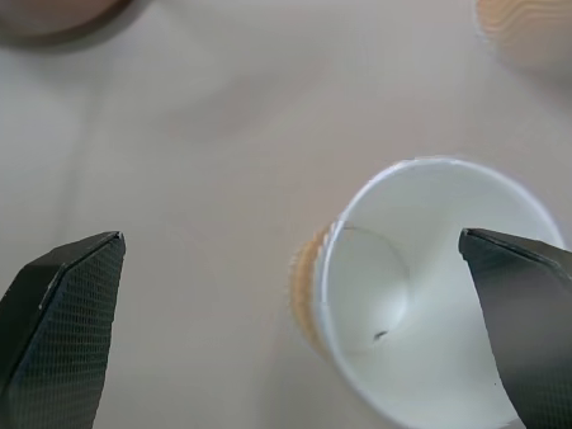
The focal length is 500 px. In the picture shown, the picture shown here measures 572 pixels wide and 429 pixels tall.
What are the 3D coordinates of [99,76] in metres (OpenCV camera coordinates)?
(-0.080, -0.059, 0.209)

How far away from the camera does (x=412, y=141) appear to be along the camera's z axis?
0.24m

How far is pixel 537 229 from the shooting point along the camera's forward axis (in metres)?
0.15

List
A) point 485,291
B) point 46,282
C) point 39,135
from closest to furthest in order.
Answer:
point 46,282 → point 485,291 → point 39,135

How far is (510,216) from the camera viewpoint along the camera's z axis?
0.15m

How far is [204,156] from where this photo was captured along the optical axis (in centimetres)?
21.4

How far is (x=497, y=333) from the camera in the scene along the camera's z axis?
0.09 m

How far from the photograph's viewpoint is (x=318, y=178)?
22.4cm

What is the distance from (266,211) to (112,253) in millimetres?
126

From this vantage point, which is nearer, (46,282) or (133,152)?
(46,282)

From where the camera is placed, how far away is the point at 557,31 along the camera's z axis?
20.7 cm

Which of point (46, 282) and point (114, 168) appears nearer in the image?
point (46, 282)

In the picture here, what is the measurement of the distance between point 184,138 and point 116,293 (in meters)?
0.13

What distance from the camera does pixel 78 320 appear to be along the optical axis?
0.245 feet

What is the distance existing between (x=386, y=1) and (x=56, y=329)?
226 mm

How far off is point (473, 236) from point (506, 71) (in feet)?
0.60

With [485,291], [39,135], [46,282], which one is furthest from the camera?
[39,135]

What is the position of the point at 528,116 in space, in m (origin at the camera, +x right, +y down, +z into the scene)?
(0.118, -0.048, 0.252)

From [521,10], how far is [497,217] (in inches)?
4.42

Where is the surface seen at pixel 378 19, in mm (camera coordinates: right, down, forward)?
(44, -93, 240)

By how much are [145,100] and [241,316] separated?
0.10 meters

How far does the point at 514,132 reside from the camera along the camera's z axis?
249 mm

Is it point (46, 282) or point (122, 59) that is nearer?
point (46, 282)
